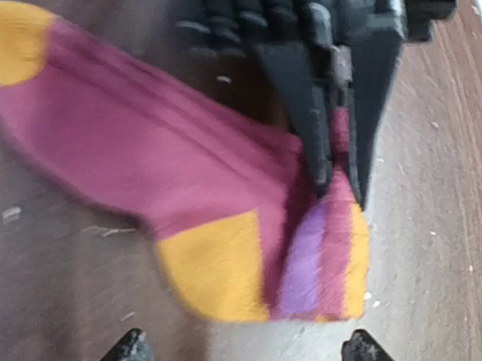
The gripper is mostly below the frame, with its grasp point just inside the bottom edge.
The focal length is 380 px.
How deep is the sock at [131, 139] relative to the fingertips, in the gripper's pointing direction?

8.5 cm

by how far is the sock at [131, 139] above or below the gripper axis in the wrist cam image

up: 2.5 cm

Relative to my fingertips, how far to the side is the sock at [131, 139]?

left: 5.0 cm

